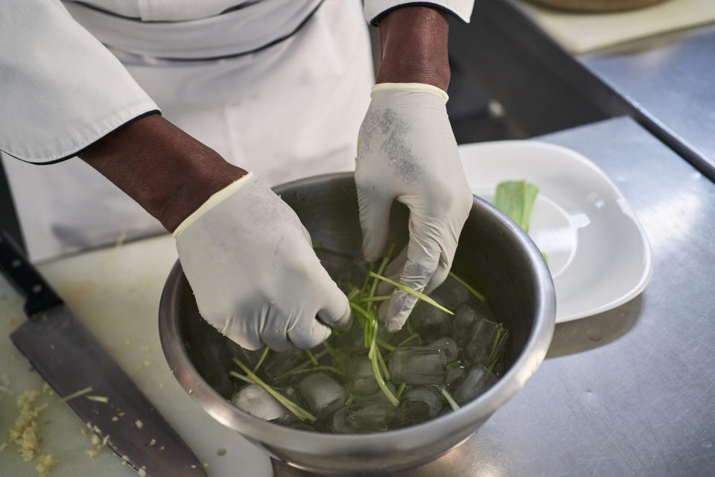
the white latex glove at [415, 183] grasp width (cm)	8.2
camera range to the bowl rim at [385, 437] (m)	0.501
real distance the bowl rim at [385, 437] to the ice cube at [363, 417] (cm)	7.4
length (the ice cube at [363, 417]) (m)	0.043
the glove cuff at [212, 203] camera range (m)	0.579
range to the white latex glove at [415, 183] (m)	0.625
